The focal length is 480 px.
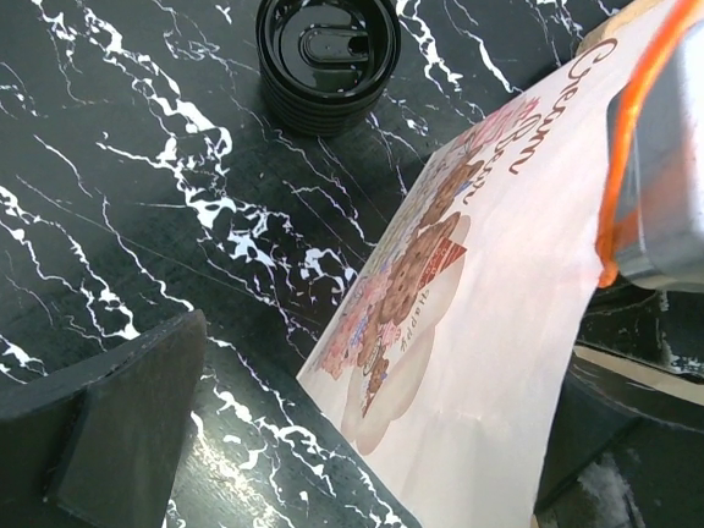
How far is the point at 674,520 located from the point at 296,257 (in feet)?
1.007

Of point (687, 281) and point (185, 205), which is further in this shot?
point (185, 205)

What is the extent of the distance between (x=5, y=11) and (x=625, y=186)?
0.402 meters

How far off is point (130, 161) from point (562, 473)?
331 millimetres

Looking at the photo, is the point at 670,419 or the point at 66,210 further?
the point at 66,210

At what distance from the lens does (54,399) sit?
7.8 cm

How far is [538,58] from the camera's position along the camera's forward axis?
16.40 inches

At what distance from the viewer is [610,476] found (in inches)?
3.14

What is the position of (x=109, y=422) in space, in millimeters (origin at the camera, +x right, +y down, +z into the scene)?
(-45, 30, 88)

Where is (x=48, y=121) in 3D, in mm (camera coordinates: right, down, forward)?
(-208, -98, 324)

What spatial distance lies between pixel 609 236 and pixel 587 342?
0.330ft

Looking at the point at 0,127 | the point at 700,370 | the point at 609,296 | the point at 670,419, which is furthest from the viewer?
the point at 0,127

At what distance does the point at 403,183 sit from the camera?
14.97 inches

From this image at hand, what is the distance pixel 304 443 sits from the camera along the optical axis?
351 millimetres

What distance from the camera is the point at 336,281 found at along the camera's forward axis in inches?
14.31

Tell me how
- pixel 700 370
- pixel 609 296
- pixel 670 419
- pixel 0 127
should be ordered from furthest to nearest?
pixel 0 127 > pixel 609 296 > pixel 700 370 > pixel 670 419

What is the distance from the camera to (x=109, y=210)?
0.330 meters

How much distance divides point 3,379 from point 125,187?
0.149 m

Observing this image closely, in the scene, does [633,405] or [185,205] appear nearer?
[633,405]

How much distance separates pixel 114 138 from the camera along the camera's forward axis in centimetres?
33.3

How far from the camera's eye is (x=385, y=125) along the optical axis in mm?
380

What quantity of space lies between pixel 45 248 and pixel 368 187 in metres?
0.231

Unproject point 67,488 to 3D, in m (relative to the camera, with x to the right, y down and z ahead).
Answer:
(-0.046, 0.036, 0.076)
